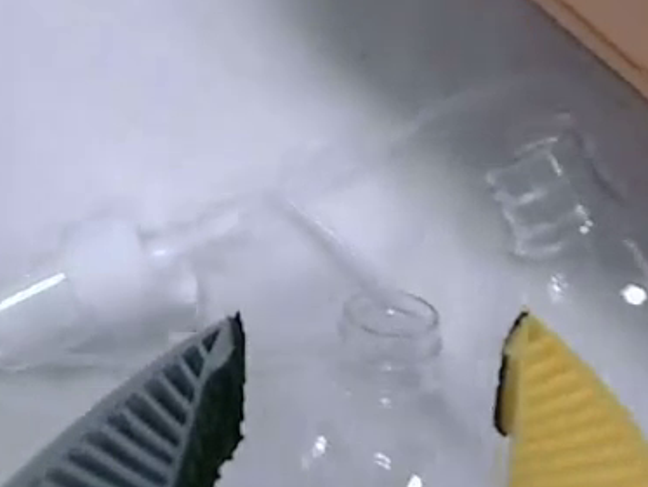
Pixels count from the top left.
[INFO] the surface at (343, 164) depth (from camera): 160 millimetres
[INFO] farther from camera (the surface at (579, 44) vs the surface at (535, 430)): the surface at (579, 44)
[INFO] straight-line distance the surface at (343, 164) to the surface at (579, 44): 50 millimetres
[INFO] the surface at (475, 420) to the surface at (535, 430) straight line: 74 millimetres
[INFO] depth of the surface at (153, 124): 162 millimetres
